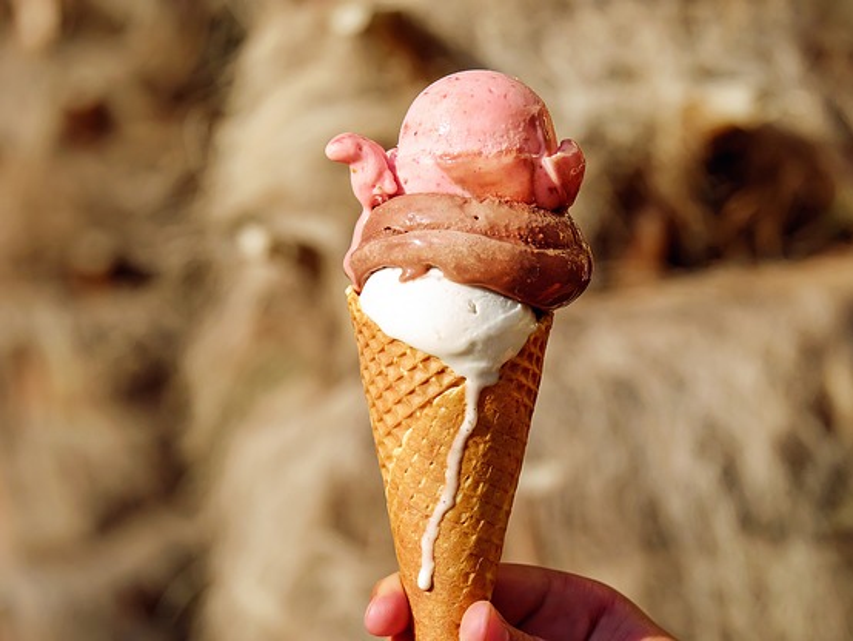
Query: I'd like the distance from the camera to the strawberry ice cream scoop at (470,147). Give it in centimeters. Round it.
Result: 46 centimeters
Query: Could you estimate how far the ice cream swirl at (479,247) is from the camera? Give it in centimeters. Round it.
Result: 45 centimeters
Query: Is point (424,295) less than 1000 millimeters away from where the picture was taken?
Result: yes
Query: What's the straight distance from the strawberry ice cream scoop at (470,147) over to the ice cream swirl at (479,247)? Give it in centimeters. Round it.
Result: 3 centimeters
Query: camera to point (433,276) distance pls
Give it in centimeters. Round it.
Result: 46 centimeters
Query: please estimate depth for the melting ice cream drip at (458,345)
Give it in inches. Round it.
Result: 18 inches
